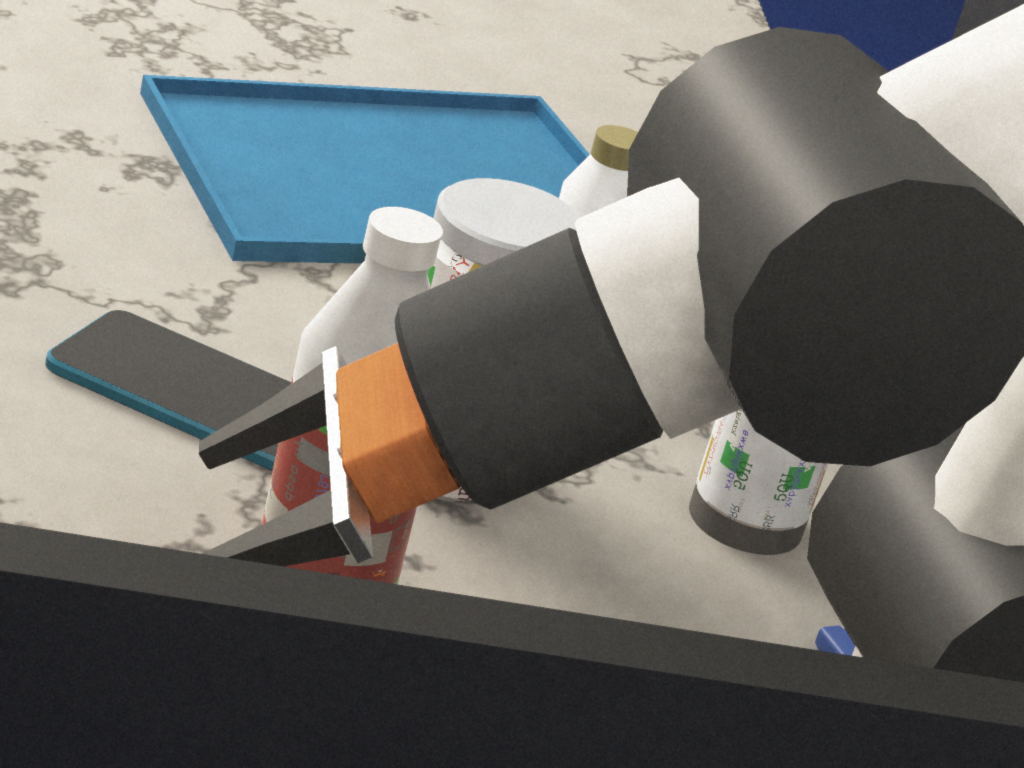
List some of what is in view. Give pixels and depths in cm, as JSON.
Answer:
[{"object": "phone", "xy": [165, 375], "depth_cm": 116.6}]

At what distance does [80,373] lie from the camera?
3.778 feet

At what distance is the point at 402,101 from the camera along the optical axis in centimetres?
153.5

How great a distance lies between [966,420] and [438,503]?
445 mm

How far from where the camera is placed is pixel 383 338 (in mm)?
941

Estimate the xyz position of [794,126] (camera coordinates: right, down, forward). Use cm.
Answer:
(8.6, -7.9, 71.4)

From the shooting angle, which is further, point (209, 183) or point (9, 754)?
point (209, 183)

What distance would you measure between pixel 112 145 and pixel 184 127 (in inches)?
2.16

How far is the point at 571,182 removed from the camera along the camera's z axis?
1287 millimetres

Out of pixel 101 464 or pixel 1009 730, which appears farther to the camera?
pixel 101 464

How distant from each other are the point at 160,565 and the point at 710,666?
0.462ft

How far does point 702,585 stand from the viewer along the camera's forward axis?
3.703ft

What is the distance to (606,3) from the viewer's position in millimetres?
1803

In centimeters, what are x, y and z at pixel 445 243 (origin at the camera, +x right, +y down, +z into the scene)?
(-3.1, -6.5, 108.6)

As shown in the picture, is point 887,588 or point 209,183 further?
point 209,183

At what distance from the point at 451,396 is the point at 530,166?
784 mm

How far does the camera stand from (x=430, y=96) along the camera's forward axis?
1541 mm

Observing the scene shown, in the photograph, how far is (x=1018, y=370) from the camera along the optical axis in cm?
83.6
